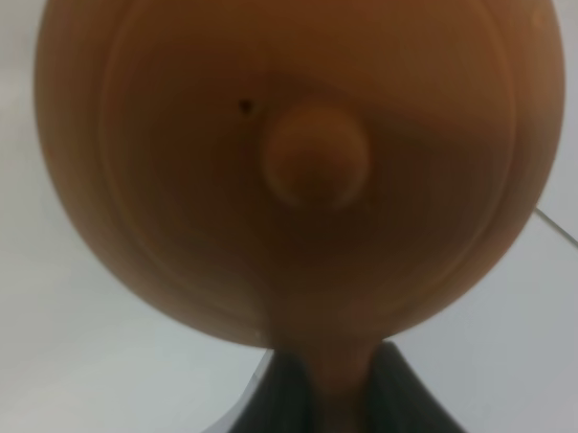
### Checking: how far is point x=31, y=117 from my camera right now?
20.1 centimetres

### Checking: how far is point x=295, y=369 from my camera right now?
10.4 centimetres

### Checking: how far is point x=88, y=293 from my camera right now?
29.9 centimetres

